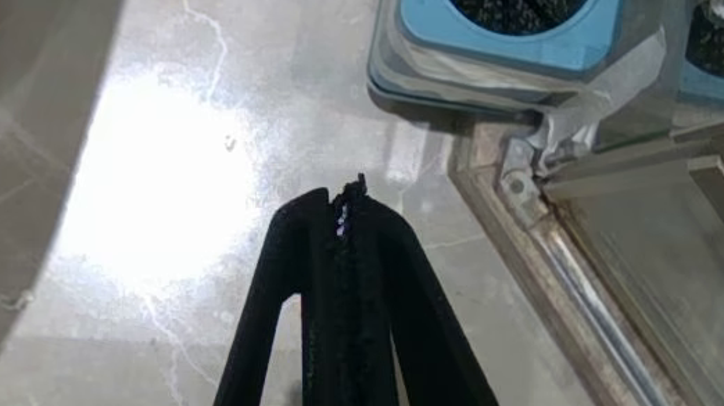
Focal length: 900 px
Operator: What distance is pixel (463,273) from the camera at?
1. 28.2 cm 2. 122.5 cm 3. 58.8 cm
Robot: 3
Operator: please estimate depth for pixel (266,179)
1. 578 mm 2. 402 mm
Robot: 1
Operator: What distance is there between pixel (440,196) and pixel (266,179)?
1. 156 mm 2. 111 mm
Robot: 2
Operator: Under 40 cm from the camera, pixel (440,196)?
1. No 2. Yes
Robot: 1
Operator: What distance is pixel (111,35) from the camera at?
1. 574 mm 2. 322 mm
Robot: 1
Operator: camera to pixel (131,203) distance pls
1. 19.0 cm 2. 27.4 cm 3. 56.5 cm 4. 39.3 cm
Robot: 3
